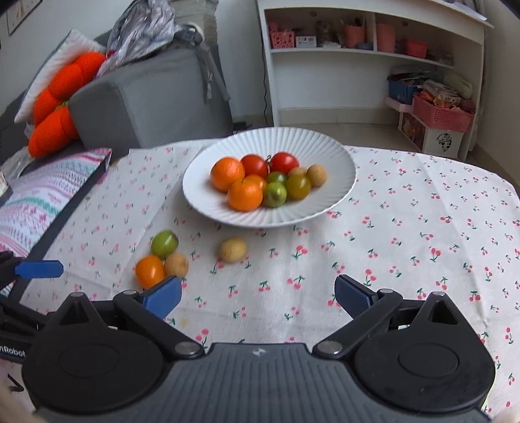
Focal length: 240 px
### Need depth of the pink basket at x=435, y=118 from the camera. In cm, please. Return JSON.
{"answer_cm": 76.2}

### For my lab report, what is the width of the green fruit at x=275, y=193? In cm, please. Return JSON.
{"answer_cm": 2.5}

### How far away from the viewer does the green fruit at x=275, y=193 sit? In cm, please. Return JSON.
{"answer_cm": 25.3}

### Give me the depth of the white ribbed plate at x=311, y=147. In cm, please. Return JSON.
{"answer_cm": 32.6}

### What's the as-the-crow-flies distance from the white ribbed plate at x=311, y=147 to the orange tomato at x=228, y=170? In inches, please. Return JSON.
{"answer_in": 5.2}

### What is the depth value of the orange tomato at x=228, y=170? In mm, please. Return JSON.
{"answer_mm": 271}

